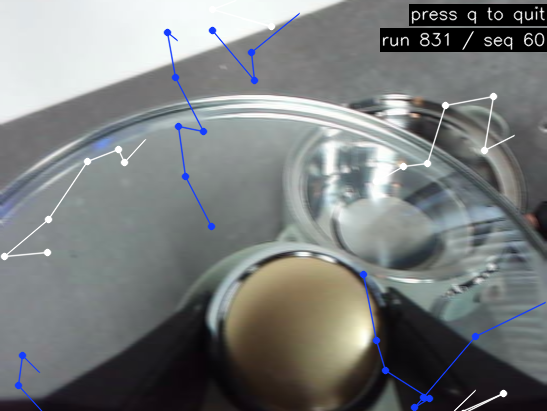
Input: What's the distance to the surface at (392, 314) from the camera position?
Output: approx. 11.3 centimeters
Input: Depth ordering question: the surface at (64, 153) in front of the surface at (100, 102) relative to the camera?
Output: yes
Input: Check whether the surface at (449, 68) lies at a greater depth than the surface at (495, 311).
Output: yes
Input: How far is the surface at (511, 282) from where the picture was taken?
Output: approx. 19.6 centimeters
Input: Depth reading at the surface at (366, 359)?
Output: approx. 10.6 centimeters
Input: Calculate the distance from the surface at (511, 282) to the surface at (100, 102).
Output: approx. 70.9 centimeters
